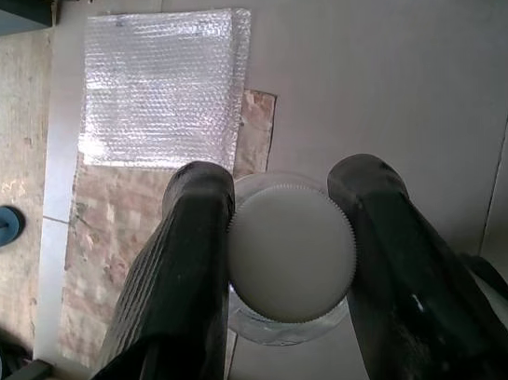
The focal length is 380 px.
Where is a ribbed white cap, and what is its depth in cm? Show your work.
Location: (291, 253)
Edges: (282, 321), (300, 185)
Size in the image = sqrt((300 - 282)^2 + (321 - 185)^2) = 137 px
Physical size ≈ 2.7 cm
Distance = focal length * physical size / size in the image = 380 * 2.7 / 137 = 7.5 cm
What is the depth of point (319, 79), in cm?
63.4
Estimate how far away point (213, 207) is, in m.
0.076
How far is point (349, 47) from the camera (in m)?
0.618
